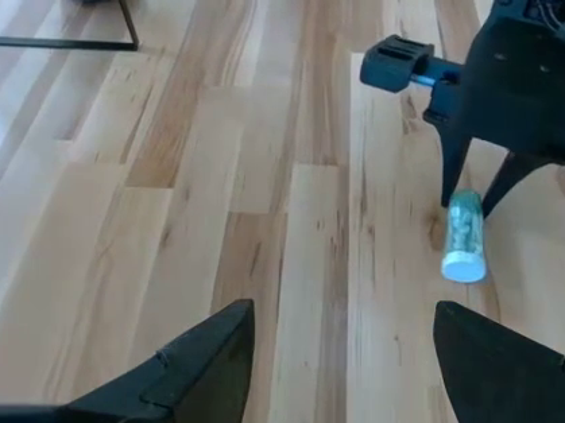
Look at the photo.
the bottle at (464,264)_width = 2 centimeters
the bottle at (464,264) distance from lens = 27 centimeters
